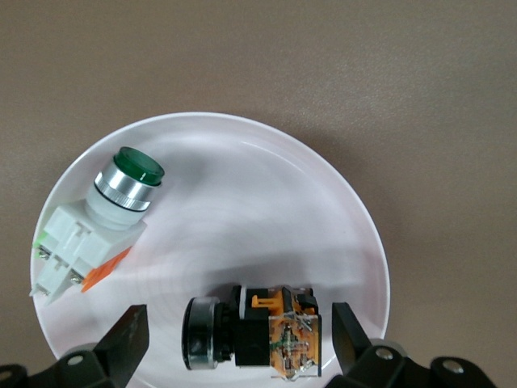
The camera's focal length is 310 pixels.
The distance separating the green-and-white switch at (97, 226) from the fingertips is 8.1 centimetres.
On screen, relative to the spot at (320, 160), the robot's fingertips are lower.
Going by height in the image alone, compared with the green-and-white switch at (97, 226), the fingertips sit lower.
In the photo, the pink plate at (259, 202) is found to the right of the gripper.
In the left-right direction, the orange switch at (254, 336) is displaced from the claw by 0.8 centimetres right.
